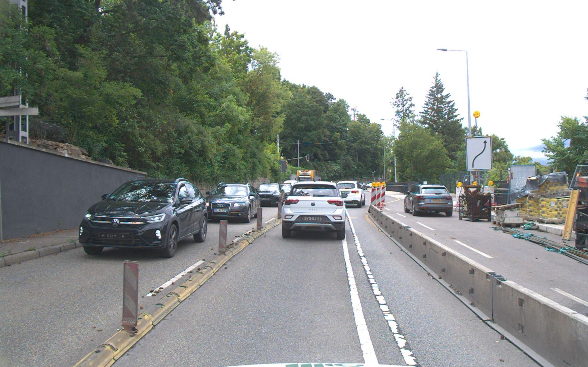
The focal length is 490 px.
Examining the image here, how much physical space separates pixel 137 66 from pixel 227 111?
340 inches

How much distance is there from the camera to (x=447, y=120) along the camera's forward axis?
79569 mm

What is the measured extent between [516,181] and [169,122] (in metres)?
15.0

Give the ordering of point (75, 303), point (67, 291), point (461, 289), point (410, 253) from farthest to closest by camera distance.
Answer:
1. point (410, 253)
2. point (461, 289)
3. point (67, 291)
4. point (75, 303)

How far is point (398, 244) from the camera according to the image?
496 inches

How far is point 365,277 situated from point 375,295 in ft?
4.58

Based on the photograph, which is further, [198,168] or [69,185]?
[198,168]

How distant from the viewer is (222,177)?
31.4m

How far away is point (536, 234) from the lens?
49.1 ft

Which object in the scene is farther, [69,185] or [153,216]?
[69,185]

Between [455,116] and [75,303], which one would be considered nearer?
[75,303]

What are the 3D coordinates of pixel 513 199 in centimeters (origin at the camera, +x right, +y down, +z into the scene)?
(819, 70, 1892)

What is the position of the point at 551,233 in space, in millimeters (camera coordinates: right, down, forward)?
(7812, 1551, 15308)

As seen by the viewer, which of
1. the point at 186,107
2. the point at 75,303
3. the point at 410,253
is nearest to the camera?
the point at 75,303

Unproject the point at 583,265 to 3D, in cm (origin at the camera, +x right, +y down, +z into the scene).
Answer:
(551, 157, 957)

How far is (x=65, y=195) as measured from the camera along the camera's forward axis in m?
13.2

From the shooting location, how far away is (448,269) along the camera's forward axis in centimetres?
779

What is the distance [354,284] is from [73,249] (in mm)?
6315

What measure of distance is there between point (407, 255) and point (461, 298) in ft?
12.9

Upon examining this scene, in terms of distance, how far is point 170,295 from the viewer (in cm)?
627

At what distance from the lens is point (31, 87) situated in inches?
442

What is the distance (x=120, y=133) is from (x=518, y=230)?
626 inches

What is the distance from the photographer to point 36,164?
39.1ft
